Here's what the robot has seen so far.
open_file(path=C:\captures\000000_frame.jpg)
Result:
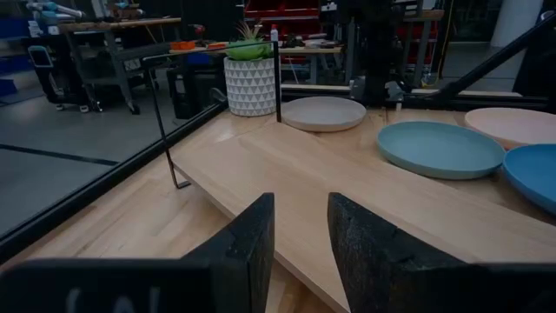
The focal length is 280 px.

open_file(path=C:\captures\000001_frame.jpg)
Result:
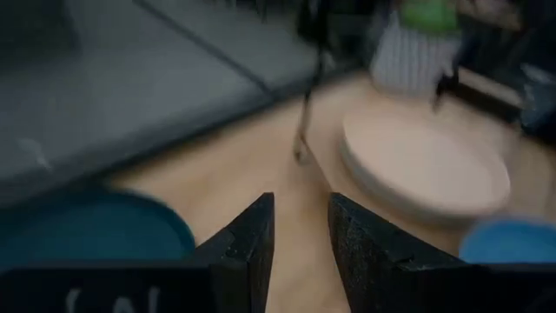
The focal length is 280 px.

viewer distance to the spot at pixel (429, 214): 27.7 cm
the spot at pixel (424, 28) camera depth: 49.8 cm
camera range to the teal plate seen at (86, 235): 25.8 cm
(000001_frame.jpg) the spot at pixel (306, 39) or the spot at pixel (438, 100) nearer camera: the spot at pixel (438, 100)
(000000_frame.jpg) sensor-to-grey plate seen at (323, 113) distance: 64.6 cm
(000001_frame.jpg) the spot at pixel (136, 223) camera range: 26.8 cm
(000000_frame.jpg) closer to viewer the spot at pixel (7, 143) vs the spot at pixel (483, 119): the spot at pixel (483, 119)
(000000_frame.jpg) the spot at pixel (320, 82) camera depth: 310.3 cm
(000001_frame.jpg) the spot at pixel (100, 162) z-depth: 30.1 cm
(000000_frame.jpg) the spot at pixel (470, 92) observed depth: 69.6 cm
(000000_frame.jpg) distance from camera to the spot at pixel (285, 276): 26.3 cm
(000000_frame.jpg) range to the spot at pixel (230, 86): 65.3 cm
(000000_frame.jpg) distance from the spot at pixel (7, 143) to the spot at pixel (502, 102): 360.3 cm
